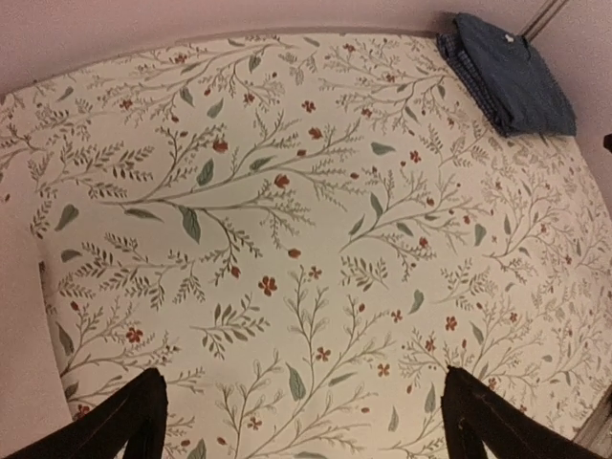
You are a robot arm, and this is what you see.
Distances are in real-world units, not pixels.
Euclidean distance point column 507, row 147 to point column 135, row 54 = 0.55 metres
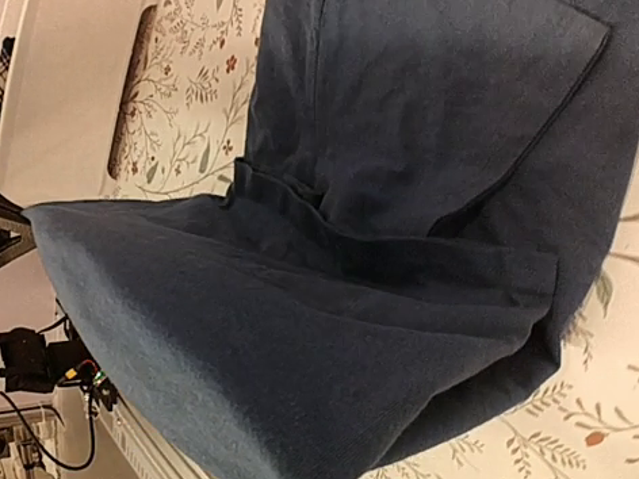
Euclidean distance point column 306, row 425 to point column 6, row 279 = 0.82 metres
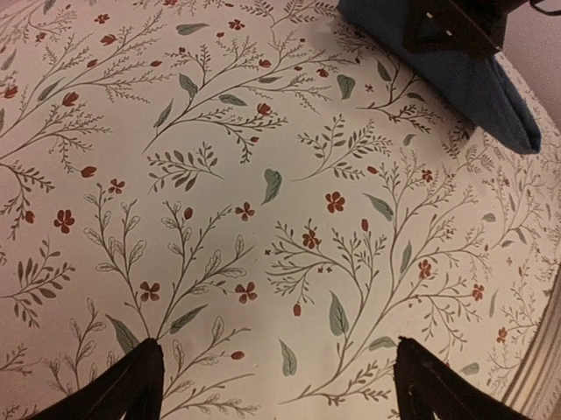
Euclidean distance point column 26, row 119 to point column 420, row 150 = 0.36 metres
